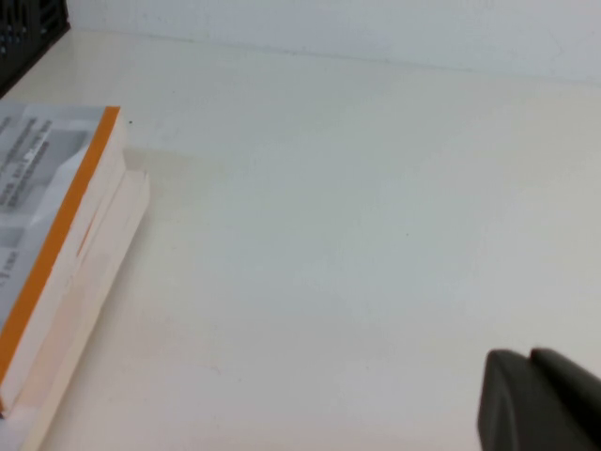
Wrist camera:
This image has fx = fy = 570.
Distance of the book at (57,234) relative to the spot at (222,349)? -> 97 millimeters
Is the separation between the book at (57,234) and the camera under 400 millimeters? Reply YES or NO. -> YES
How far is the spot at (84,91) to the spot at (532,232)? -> 365 millimeters
